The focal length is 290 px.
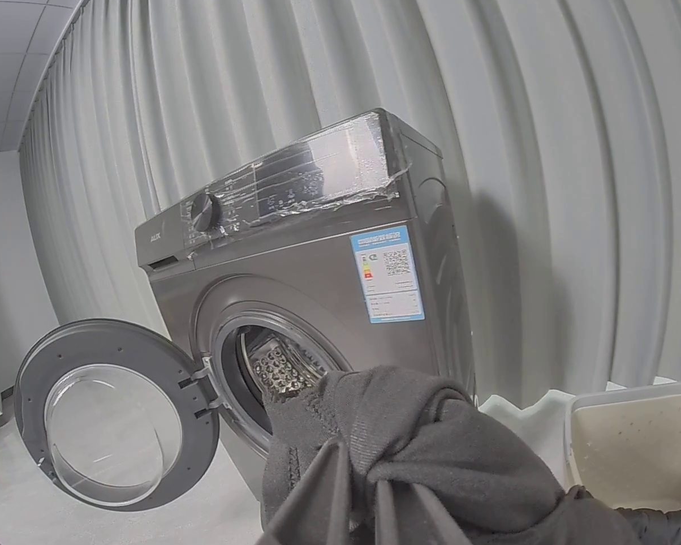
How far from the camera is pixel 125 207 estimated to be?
1440mm

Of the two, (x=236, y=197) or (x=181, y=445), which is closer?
(x=236, y=197)

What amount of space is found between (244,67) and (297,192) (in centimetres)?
94.3

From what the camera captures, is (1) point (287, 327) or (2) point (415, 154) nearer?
(2) point (415, 154)

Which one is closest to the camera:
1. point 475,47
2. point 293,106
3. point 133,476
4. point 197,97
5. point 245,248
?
point 245,248

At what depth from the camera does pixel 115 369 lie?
0.49 meters

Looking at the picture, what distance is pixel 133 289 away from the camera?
1.64 m

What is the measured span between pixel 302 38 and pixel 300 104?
249 mm

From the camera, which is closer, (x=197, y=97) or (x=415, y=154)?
(x=415, y=154)

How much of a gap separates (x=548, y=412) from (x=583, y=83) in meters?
0.99

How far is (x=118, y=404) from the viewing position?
0.49 meters

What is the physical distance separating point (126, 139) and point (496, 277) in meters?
1.81

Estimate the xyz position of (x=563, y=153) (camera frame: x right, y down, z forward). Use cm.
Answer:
(59.3, -32.6, 63.5)

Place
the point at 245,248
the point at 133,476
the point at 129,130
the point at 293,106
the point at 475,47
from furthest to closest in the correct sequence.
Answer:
the point at 129,130, the point at 293,106, the point at 475,47, the point at 133,476, the point at 245,248

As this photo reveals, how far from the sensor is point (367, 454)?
69 mm

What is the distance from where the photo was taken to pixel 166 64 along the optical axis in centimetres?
105.8

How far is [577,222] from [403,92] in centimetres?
59.6

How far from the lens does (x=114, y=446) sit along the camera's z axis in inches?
18.83

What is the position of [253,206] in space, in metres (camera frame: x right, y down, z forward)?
(-0.118, -0.090, 0.388)

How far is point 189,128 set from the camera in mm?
1105

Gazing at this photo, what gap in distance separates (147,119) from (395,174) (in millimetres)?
1441

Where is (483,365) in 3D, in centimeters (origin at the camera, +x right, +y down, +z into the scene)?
(46.9, 30.6, 87.4)

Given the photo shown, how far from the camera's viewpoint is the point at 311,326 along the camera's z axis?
1.387 ft
